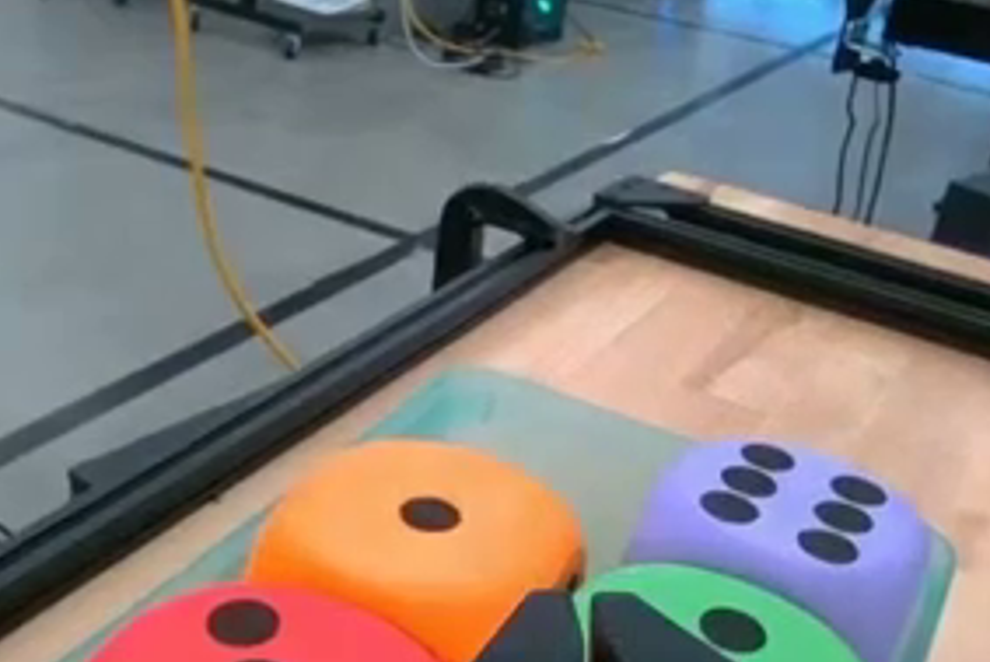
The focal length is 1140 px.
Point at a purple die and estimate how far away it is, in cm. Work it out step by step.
Pixel: (767, 513)
Edges: (662, 478), (918, 599)
Size in the image = sqrt((918 - 662)^2 + (599 - 478)^2) = 283 px
Actual size ≈ 7.8 cm
Distance from the camera = focal length * actual size / size in the image = 1140 * 7.8 / 283 = 31.4 cm
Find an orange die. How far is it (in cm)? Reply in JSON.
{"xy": [418, 527], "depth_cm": 30.8}
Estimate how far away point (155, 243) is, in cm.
282.0
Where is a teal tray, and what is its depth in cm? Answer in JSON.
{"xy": [575, 443], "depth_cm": 38.8}
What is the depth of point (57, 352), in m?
2.317
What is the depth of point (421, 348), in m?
0.564
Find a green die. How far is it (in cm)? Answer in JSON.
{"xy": [767, 635], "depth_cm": 28.5}
